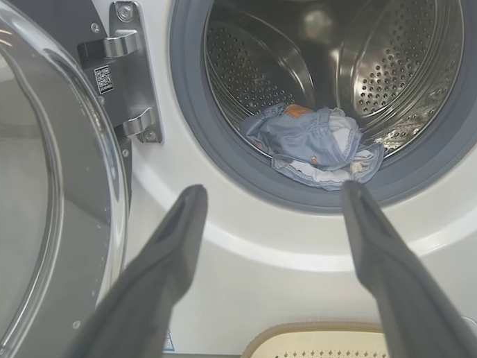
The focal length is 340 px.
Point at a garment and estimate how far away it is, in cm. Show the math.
Position in the image: (309, 139)
Edge pixels: (250, 141), (383, 154)
Size in the image = sqrt((383 - 250)**2 + (154 - 141)**2) = 134 px
Actual size ~ 18.5 cm
Depth = focal length * actual size / size in the image = 340 * 18.5 / 134 = 46.9 cm
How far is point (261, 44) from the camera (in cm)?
68.7
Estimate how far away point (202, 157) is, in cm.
38.7
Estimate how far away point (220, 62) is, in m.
0.716
